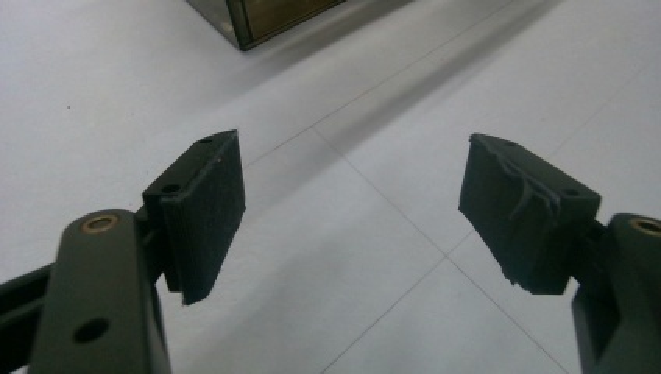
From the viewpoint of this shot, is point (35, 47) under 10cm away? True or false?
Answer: false
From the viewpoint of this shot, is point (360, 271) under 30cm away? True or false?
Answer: true
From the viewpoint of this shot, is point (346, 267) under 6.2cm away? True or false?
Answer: false
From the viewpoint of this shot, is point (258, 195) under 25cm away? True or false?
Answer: true
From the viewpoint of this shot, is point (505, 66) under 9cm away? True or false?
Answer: false
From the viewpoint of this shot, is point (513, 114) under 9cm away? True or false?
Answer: false
